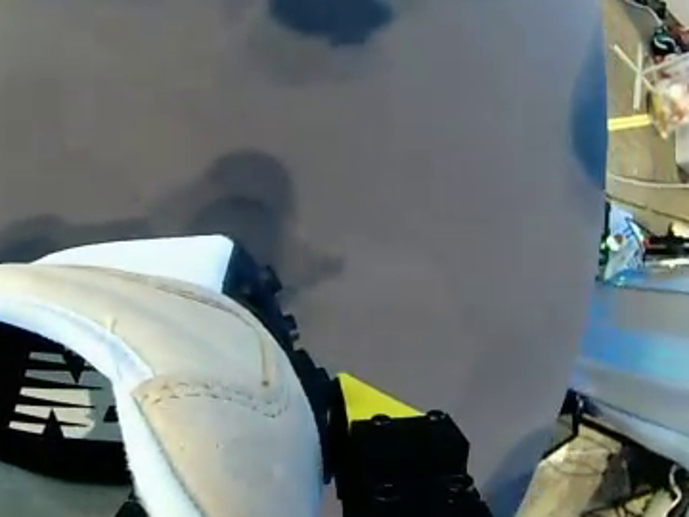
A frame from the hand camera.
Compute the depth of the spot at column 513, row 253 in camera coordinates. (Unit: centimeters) 36.2 cm
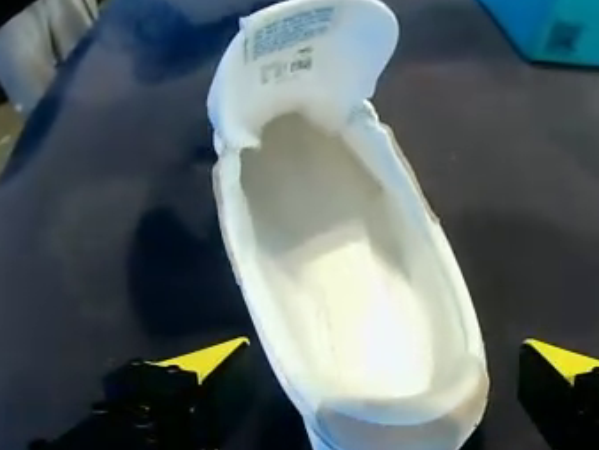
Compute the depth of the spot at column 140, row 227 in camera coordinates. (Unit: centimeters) 28.0 cm
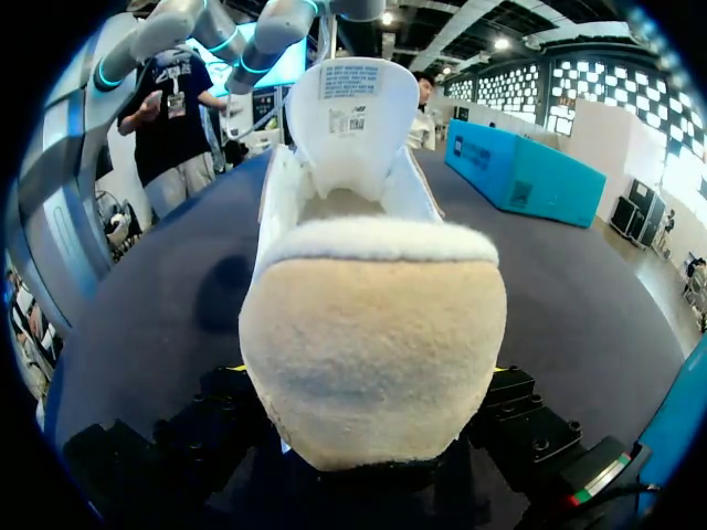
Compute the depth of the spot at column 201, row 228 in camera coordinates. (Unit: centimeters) 27.9 cm
